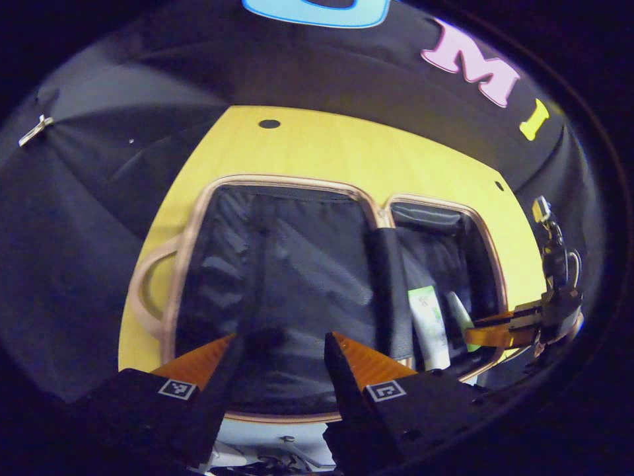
Camera distance of the point at (187, 117)?
401 millimetres
Determine whether the point at (310, 292) is located at a distance greater than 90 millimetres from the camera. (yes/no)
Yes
In this picture, how far from the camera is the point at (286, 239)?
240 millimetres
In terms of distance to the camera, which is greater: the point at (306, 354) or the point at (290, 84)?
The point at (290, 84)
Which is closest to the camera between the point at (265, 153) and the point at (416, 240)?
The point at (416, 240)
